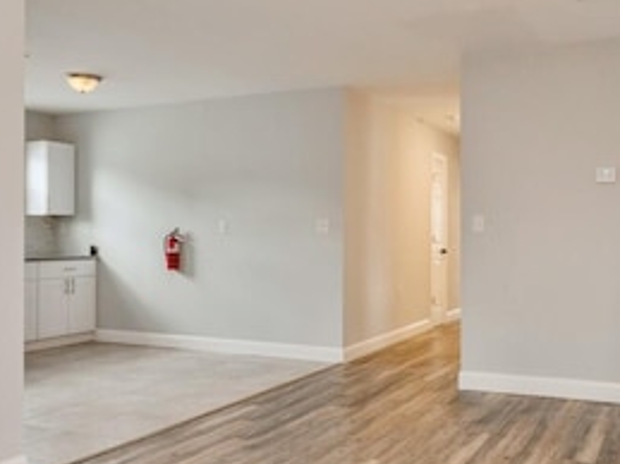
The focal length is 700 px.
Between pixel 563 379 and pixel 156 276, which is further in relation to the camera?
pixel 156 276

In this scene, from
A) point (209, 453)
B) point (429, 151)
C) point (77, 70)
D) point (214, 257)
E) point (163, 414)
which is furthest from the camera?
point (429, 151)

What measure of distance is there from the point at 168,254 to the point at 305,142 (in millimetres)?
1760

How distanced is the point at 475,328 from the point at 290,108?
2.62m

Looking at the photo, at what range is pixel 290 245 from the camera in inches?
247

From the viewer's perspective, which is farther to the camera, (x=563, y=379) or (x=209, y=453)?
(x=563, y=379)

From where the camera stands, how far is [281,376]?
5.42 m

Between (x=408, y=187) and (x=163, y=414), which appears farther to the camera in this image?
(x=408, y=187)

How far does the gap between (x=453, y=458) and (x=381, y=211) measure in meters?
3.61

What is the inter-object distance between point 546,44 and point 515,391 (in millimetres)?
2379

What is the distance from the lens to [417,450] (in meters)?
3.55

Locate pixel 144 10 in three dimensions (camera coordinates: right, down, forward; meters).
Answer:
(-0.95, -1.28, 4.09)

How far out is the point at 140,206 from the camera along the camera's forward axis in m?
7.07

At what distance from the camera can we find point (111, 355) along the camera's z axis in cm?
643

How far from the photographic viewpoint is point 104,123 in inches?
288

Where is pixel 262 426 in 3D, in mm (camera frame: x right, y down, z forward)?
(-270, 1124, 4024)

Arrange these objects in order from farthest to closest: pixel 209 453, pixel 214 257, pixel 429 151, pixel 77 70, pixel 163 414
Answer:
1. pixel 429 151
2. pixel 214 257
3. pixel 77 70
4. pixel 163 414
5. pixel 209 453

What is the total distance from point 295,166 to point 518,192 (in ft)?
7.01

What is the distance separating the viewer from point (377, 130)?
6726 mm

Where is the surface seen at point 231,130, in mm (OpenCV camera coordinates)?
(-730, -948, 6579)

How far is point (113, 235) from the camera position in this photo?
23.8ft

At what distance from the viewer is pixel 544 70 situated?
476 centimetres

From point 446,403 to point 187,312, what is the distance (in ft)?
10.0
